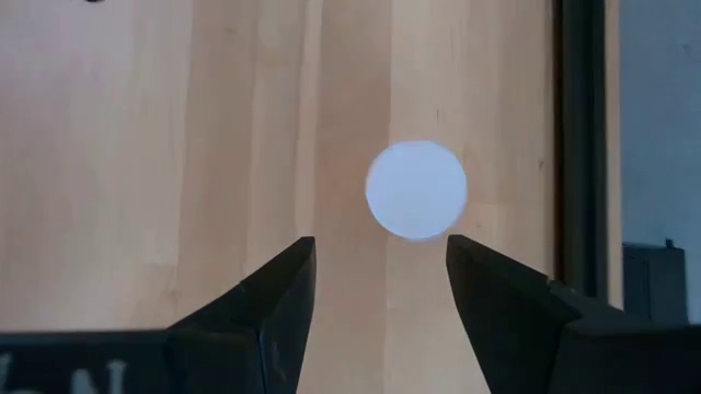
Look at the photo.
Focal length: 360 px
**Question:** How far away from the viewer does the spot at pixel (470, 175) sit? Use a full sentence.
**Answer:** From where the picture was taken, the spot at pixel (470, 175) is about 21.8 cm away.

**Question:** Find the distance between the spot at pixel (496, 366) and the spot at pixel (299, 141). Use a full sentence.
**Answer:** The distance of the spot at pixel (496, 366) from the spot at pixel (299, 141) is about 18.5 cm.

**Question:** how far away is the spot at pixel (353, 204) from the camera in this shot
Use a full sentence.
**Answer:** The spot at pixel (353, 204) appears at a camera distance of 22.7 cm.

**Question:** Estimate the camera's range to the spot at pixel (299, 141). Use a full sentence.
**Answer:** The depth of the spot at pixel (299, 141) is 23.5 cm.

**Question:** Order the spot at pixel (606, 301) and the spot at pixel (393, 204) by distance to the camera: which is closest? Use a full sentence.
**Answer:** In this photo, of the spot at pixel (606, 301) and the spot at pixel (393, 204), the one closer to the camera is the spot at pixel (393, 204).

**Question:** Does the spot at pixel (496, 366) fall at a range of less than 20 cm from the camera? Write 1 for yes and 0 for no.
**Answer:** 1

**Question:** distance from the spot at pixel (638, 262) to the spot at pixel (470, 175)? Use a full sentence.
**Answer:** The segment joining the spot at pixel (638, 262) and the spot at pixel (470, 175) has a length of 48.0 cm.

